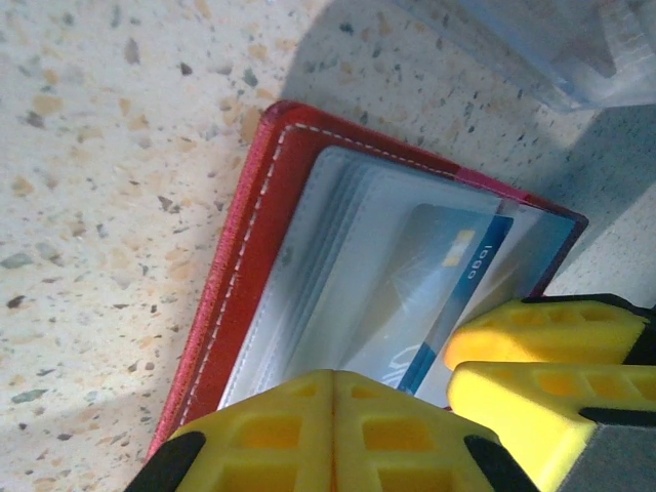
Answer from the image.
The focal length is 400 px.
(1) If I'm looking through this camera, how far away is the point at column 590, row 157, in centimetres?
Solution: Around 15.4 centimetres
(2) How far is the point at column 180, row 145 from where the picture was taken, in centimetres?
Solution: Around 6.1 centimetres
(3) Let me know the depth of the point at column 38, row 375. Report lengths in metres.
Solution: Around 0.066 metres
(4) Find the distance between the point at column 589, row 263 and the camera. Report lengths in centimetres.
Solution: Around 23.4 centimetres
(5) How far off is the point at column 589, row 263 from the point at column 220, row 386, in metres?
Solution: Around 0.234 metres
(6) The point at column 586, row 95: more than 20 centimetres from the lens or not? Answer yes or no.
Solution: No
